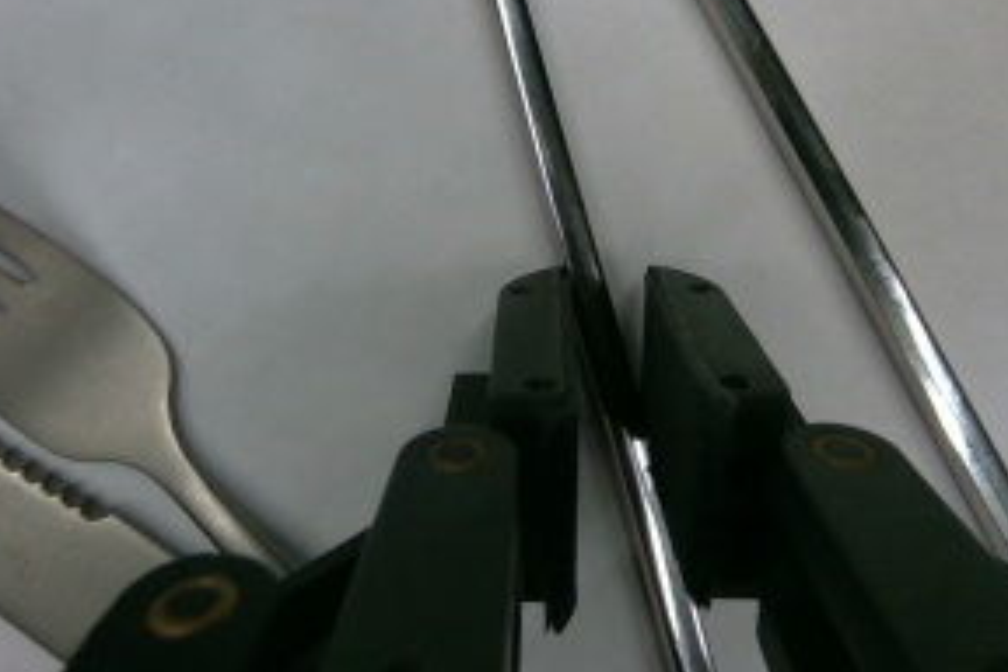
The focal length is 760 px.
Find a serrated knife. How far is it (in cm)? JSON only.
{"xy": [19, 537], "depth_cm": 10.4}
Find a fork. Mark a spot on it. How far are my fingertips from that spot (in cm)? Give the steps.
Where the fingertips would meet: pixel (607, 331), depth ~ 11.4 cm
Fork: pixel (43, 344), depth ~ 10.2 cm
Forward = object depth - fingertip depth = 10.2 - 11.4 = -1.2 cm
Right of the fingertips ~ -7.7 cm
Down from the fingertips ~ 0.1 cm
Total distance = sqrt(forward**2 + right**2 + down**2) = sqrt((-1.2)**2 + (-7.7)**2 + 0.1**2) = 7.8 cm
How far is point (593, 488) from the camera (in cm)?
9.8
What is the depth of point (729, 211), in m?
0.111
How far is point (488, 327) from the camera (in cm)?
10.9
